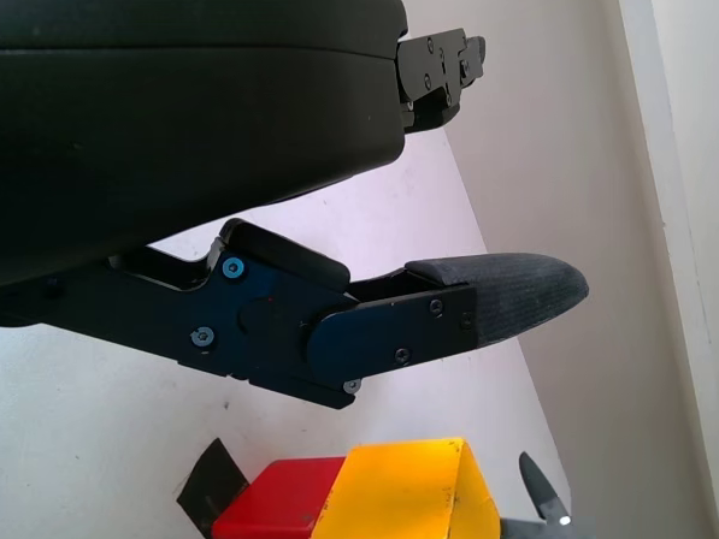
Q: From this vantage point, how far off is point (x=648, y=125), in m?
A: Point (x=648, y=125) sits about 0.386 metres away.
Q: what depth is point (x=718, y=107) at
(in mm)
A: Somewhere near 423 millimetres.
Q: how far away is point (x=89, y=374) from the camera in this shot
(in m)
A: Maybe 0.147 metres.
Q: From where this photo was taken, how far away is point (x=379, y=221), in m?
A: Approximately 0.326 metres.
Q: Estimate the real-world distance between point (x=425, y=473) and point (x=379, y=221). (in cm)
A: 19.5 centimetres or so.
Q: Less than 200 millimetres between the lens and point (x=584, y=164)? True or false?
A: false
